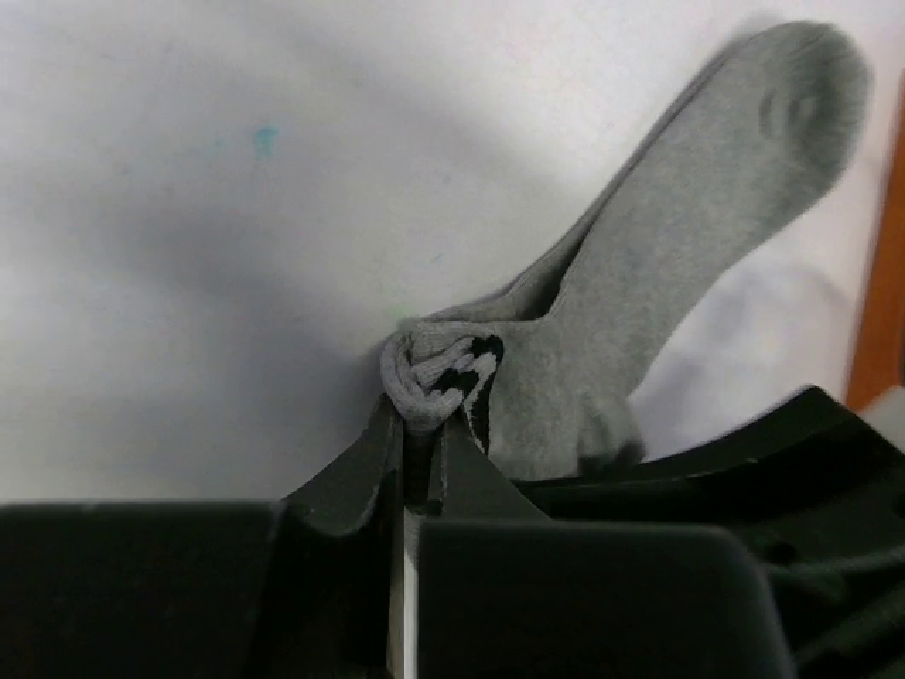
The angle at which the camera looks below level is 49°.
